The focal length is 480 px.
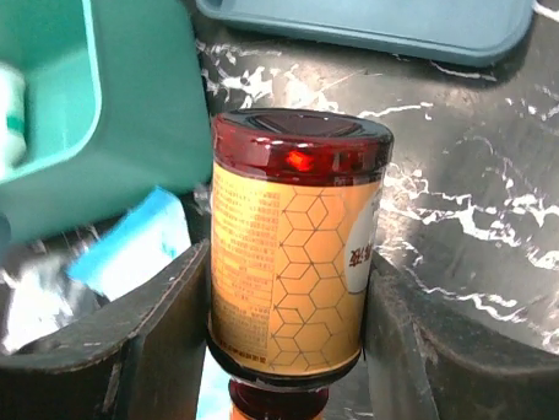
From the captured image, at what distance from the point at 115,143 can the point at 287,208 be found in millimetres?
163

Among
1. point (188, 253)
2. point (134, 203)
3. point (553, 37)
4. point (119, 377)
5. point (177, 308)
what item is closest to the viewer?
point (119, 377)

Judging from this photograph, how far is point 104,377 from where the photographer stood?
6.4 centimetres

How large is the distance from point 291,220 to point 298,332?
0.028 m

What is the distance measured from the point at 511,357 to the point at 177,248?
10.34 inches

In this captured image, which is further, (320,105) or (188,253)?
(320,105)

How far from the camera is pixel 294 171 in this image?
100 mm

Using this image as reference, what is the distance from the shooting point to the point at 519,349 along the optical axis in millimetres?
71

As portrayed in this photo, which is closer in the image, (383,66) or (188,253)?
(188,253)

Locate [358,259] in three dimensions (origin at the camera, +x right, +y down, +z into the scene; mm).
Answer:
(19, 12, 113)

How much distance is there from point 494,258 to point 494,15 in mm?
144

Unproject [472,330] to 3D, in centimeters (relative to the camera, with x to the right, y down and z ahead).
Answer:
(3.3, 2.1, 8.1)

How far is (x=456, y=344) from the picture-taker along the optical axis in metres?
0.073

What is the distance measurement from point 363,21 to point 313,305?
0.821ft

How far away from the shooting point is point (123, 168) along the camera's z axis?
26.3 cm

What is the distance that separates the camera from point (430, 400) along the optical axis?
2.85 inches

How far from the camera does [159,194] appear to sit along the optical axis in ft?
1.014

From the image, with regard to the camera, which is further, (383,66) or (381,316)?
(383,66)

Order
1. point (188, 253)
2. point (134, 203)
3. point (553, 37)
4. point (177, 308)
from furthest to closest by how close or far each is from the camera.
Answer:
point (134, 203), point (553, 37), point (188, 253), point (177, 308)

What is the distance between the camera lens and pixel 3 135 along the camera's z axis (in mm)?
373

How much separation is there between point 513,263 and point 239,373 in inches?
7.91

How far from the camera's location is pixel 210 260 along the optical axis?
13.5 cm

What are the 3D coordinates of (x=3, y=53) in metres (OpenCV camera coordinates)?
(-0.216, -0.123, 0.374)
